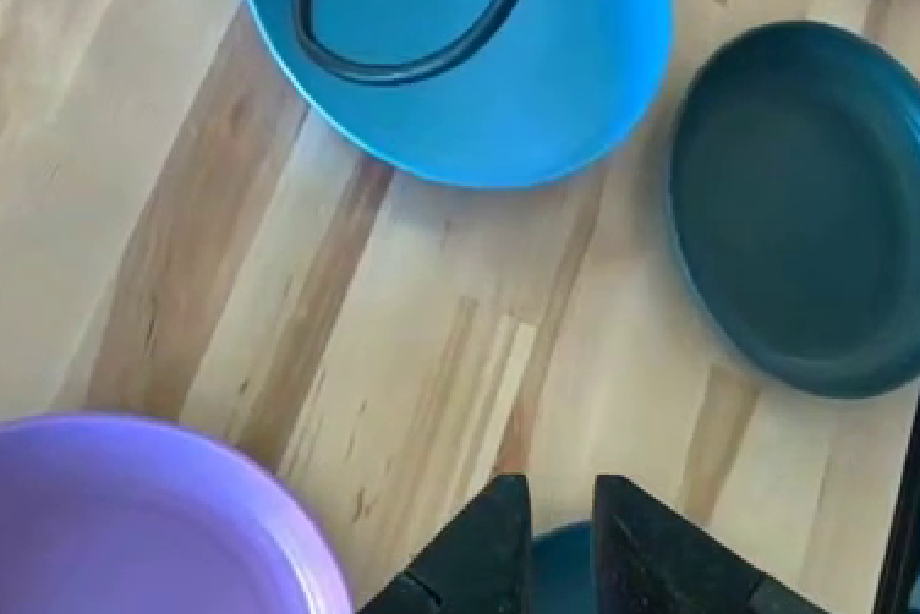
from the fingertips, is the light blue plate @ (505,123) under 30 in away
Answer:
Yes.
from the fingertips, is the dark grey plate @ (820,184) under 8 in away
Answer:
No.
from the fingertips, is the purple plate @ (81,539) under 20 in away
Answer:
Yes.
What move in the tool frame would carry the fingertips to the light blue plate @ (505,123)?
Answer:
Left: 0.3 in, up: 1.5 in, forward: 11.6 in.
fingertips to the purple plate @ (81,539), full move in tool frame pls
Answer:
Left: 6.6 in, down: 4.1 in, forward: 6.4 in.
